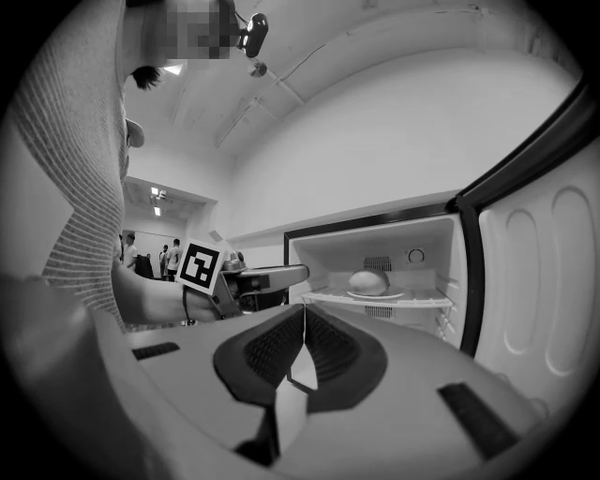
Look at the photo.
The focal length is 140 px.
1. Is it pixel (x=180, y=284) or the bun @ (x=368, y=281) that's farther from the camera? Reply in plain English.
The bun @ (x=368, y=281) is the more distant one.
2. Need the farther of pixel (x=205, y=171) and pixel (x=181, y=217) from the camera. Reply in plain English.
Pixel (x=181, y=217) is further away.
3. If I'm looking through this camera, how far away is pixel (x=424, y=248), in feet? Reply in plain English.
Its depth is about 1.1 feet.
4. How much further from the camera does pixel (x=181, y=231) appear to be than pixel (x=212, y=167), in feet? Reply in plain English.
I'd say 3.9 feet.
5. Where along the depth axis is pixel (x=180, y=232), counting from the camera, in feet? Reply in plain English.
Roughly 11.1 feet from the viewpoint.
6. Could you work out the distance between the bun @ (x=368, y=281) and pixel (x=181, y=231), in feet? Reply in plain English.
About 15.6 feet apart.
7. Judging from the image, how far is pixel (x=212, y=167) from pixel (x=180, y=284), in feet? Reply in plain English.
Straight line: 9.3 feet.
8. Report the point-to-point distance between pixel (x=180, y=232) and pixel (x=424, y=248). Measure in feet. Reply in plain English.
roughly 16.1 feet
